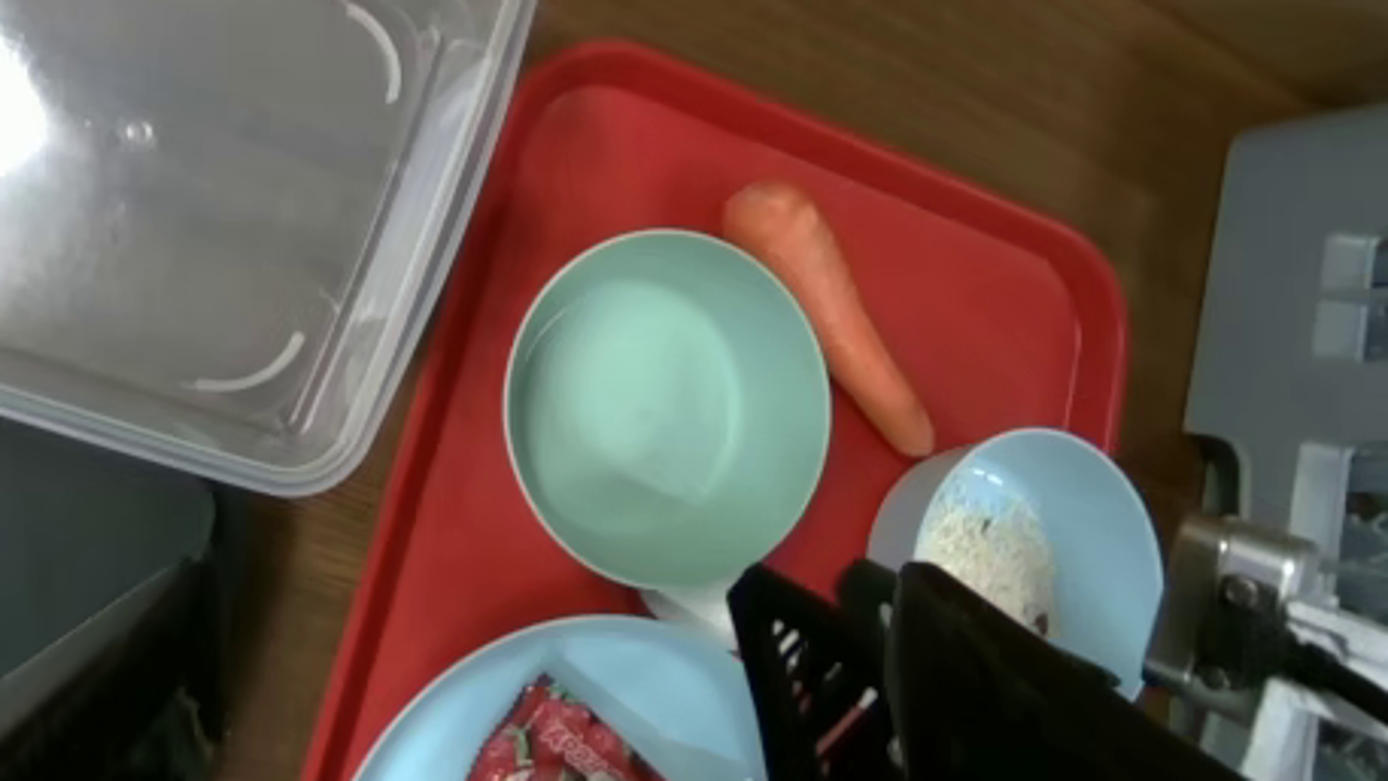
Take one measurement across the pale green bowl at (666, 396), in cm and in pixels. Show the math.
Physical span ~ 12.1 cm
Edge pixels: (668, 232), (668, 588)
Span in the image = 588 - 232 = 356 px
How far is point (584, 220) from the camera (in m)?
0.381
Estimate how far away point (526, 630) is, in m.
0.330
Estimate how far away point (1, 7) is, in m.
0.326
